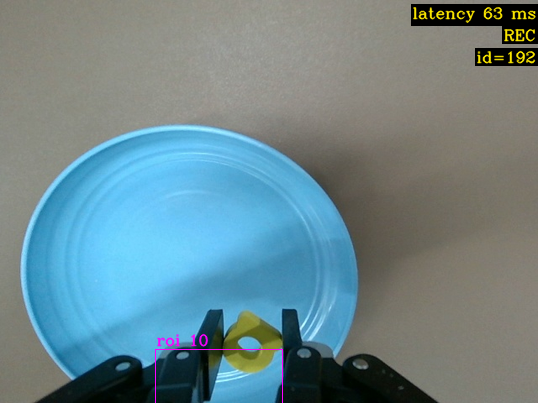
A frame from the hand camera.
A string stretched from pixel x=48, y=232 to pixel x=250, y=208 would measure 12.0 cm.
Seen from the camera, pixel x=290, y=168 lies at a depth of 17.9 cm.
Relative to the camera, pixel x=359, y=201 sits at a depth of 21.1 cm.
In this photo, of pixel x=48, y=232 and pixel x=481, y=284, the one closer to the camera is pixel x=48, y=232.
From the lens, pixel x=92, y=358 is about 21.2 cm away.
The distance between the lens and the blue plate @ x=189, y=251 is 21.0 cm.
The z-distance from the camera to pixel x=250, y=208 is 20.4 cm.
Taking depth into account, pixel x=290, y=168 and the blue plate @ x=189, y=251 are 8.7 cm apart.
